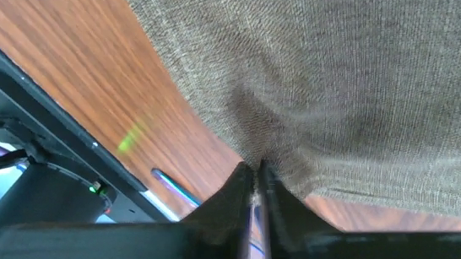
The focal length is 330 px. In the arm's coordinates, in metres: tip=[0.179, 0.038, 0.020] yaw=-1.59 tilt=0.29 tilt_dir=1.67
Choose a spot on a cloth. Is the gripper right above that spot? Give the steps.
Cloth: pixel (346, 50)
Where the gripper would land: (265, 139)
Gap right in the image ≈ 0.027 m
Gap up in the image ≈ 0.061 m
Image right, in the arm's axes = (cos(yaw), sin(yaw)) = (cos(-1.59), sin(-1.59)) = (-0.019, -1.000)
Image up, in the arm's axes = (-sin(yaw), cos(yaw)) = (1.000, -0.019)
Move = gap right × image right + gap up × image up = 0.027 × (-0.019, -1.000) + 0.061 × (1.000, -0.019) = (0.060, -0.028) m
Target = tip + move = (0.179, 0.038) + (0.060, -0.028) = (0.239, 0.010) m
Length of the move = √(0.060² + (-0.028)²) = 0.066 m
Lined up (within 0.02 m)? 0.066 ≥ 0.02, so no
